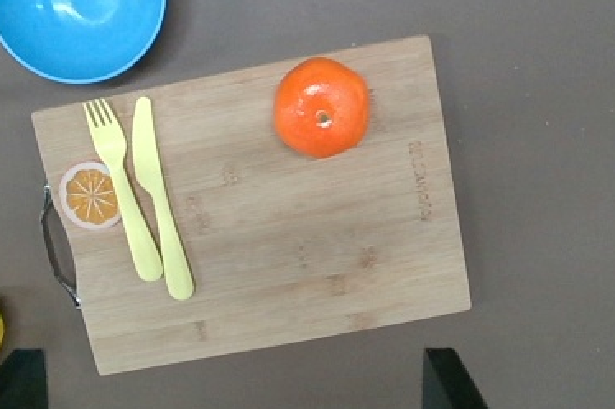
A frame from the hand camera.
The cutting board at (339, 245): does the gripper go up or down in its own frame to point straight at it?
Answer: down
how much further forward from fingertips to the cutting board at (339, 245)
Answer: 36.5 cm
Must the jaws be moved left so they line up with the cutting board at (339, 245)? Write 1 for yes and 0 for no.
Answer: 0
